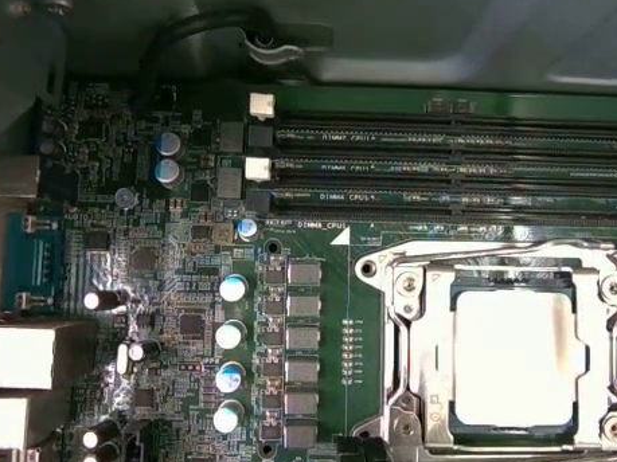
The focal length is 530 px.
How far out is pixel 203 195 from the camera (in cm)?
18.0

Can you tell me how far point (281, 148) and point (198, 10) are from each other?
5.2cm

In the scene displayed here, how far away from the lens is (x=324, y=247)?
7.05 inches

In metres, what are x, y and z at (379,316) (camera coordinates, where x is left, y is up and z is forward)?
(-0.024, -0.028, 0.177)

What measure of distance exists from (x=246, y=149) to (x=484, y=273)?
0.089 meters

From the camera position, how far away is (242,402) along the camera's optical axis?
17.5 cm

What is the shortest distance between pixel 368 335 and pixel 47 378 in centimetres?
9.6

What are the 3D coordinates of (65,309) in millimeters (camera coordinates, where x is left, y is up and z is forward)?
(80, -26, 178)

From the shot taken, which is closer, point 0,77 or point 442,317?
point 0,77

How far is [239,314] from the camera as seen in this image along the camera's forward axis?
0.177 meters

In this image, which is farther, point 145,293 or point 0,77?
point 145,293

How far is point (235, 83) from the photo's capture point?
0.184 m

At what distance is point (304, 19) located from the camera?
148 millimetres

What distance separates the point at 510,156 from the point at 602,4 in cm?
6.1

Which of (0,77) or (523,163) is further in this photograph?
(523,163)

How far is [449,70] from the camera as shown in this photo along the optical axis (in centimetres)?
17.5

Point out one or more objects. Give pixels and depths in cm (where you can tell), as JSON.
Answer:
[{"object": "green motherboard", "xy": [172, 302], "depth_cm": 17.8}, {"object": "silvery cpu cover", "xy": [420, 348], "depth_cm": 17.0}, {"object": "thin lever wire", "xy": [494, 253]}]

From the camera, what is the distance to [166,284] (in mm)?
179
